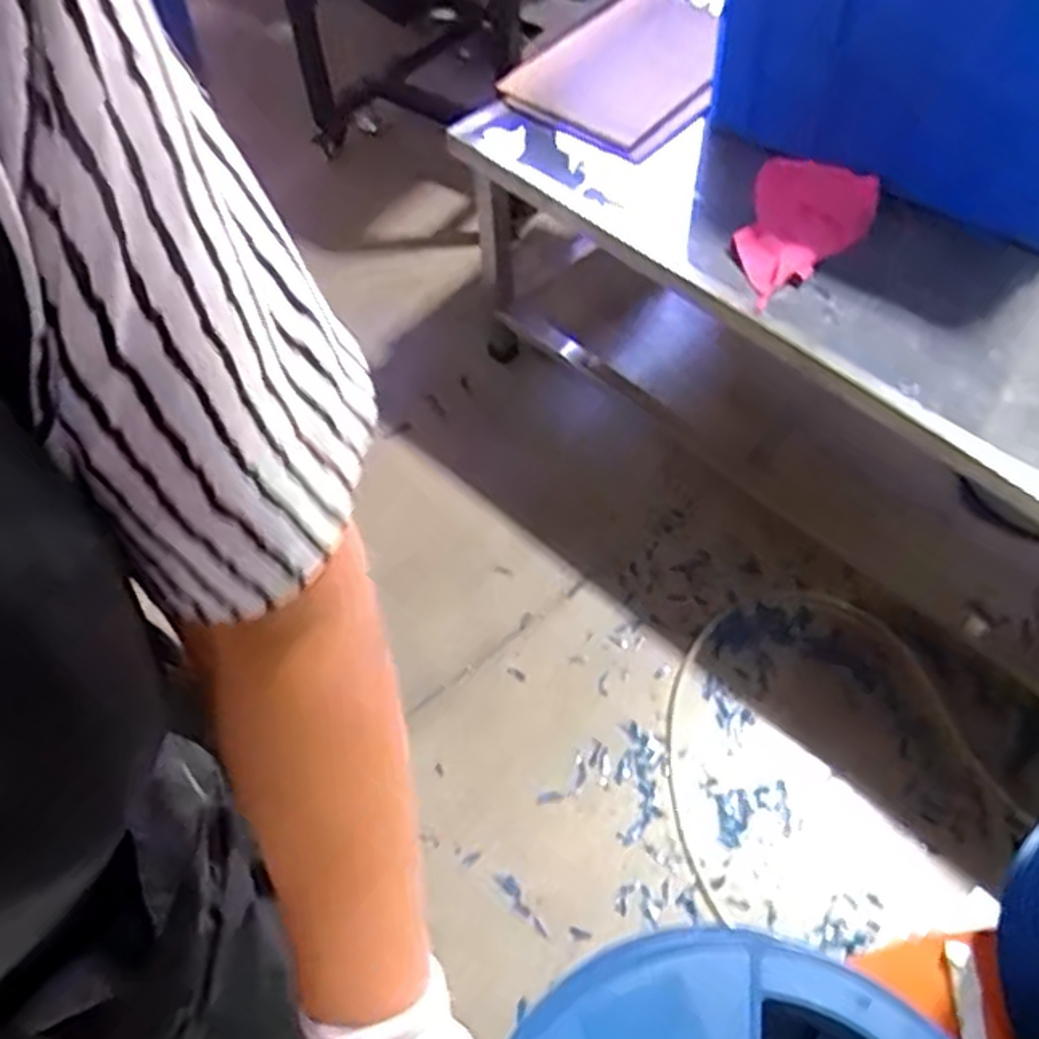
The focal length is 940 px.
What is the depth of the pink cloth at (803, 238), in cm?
134.3
